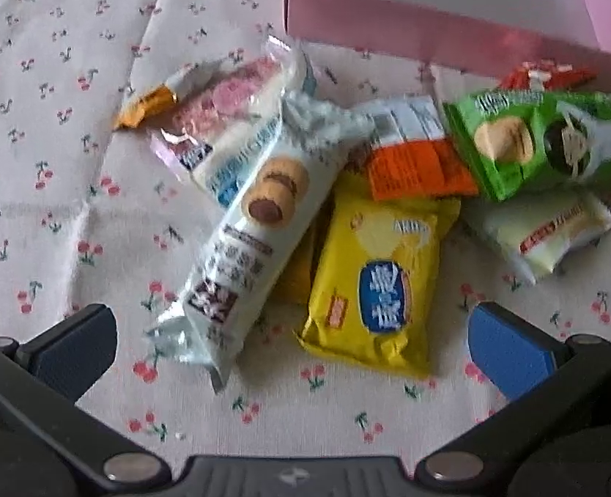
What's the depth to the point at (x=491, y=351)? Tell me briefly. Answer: Depth: 12.8 cm.
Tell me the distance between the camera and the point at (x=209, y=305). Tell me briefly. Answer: The camera is 22.5 cm from the point at (x=209, y=305).
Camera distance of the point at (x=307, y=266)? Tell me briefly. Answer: Roughly 25.0 cm from the viewpoint.
